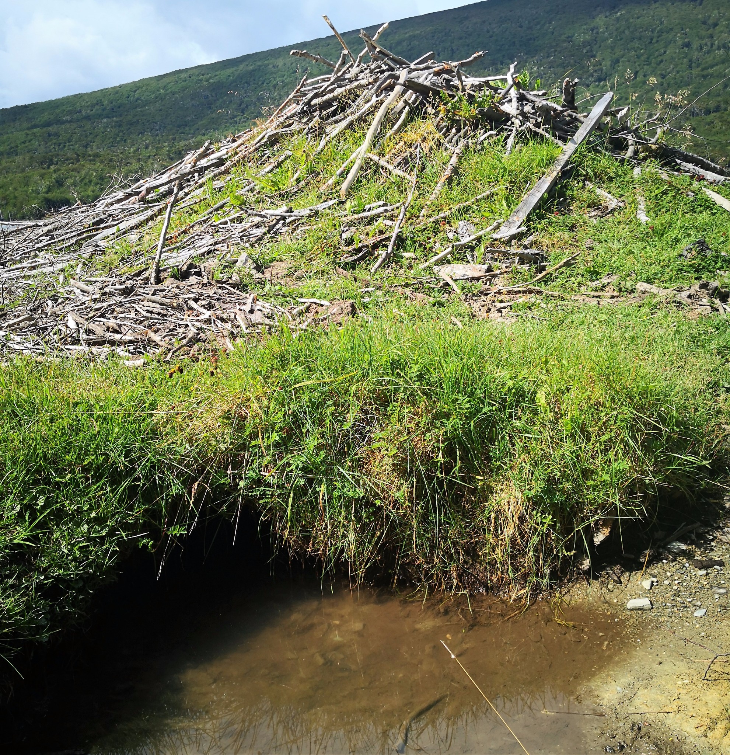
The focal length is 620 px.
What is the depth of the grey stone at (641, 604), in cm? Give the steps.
Opposite edges: (626, 604), (652, 604)
Actual size: about 14.5 cm
Size in pixels = 652 - 626 = 26 px
Distance from the camera = focal length * actual size / size in pixels = 620 * 14.5 / 26 = 345.8 cm
